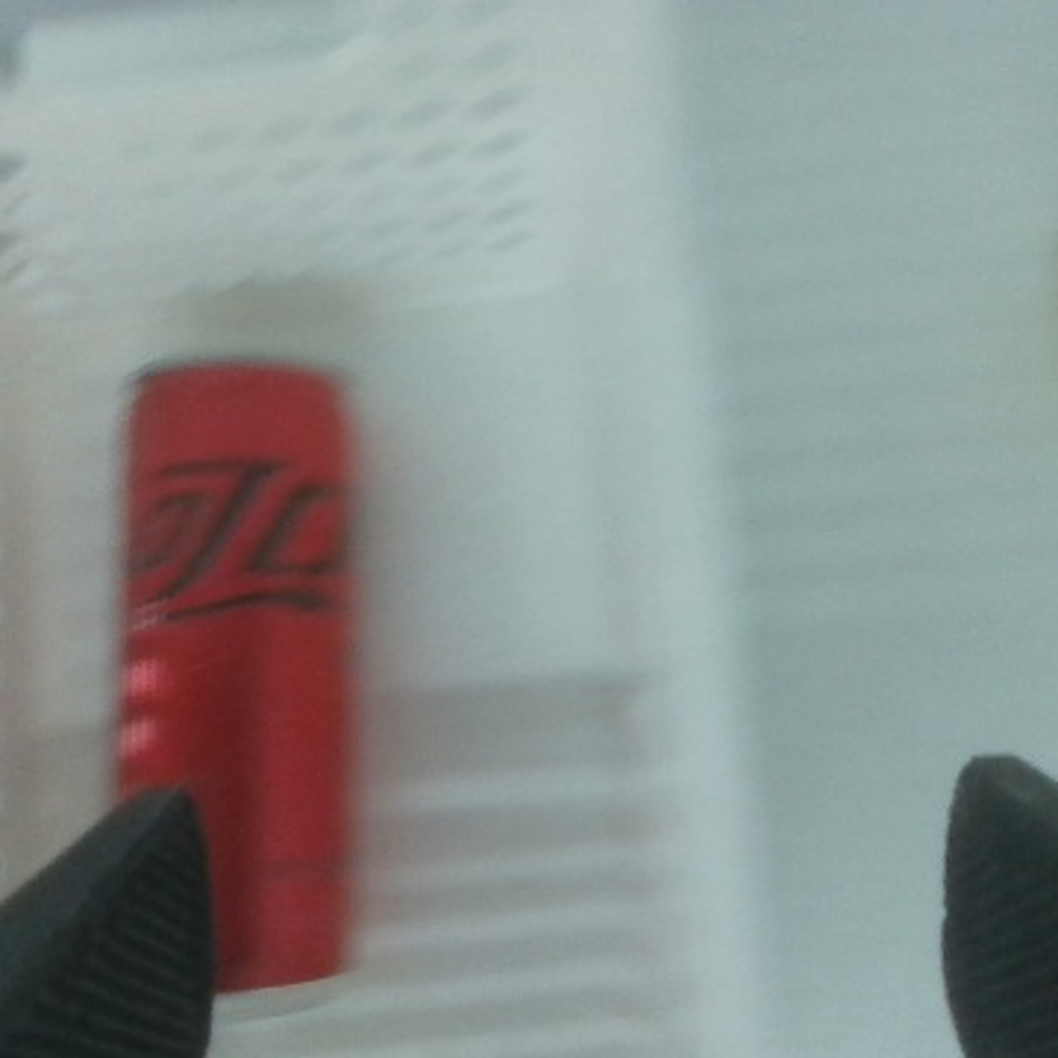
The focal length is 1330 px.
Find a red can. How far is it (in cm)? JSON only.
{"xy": [230, 692], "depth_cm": 26.6}
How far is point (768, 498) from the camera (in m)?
0.352
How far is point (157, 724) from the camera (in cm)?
26.7
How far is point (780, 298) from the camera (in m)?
0.360
